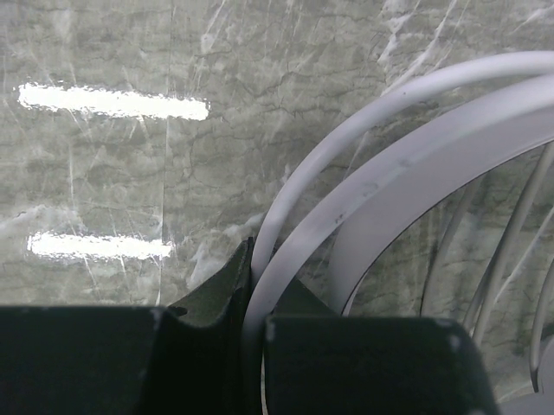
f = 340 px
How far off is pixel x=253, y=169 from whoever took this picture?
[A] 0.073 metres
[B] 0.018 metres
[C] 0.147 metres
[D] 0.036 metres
C
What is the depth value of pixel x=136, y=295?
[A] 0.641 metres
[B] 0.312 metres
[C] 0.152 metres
C
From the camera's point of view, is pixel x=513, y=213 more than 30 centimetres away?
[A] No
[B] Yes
A
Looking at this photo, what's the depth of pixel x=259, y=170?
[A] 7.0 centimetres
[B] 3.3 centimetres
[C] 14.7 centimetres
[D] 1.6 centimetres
C
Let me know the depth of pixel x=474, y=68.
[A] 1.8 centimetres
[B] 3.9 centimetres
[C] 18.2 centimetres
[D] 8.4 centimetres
D
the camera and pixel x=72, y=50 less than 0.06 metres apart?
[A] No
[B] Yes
A
